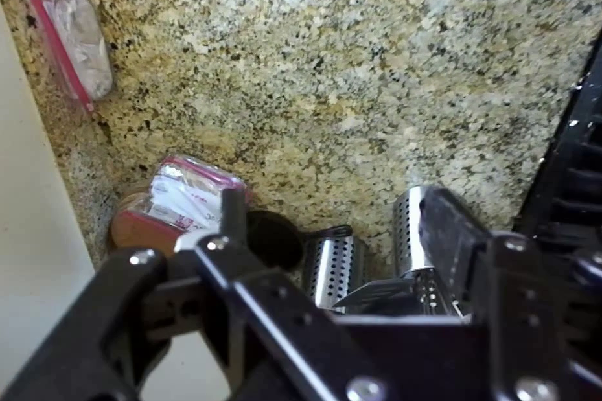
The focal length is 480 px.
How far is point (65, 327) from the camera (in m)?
0.091
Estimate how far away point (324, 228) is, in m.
0.892
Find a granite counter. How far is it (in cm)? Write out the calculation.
Pixel: (319, 85)
Edge pixels: (39, 109), (563, 109)
Span in pixels = 563 - 39 = 524 px
True span ≈ 75.9 cm
Distance from the camera = focal length * true span / span in pixels = 480 * 75.9 / 524 = 69.5 cm
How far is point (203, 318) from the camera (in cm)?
11.9
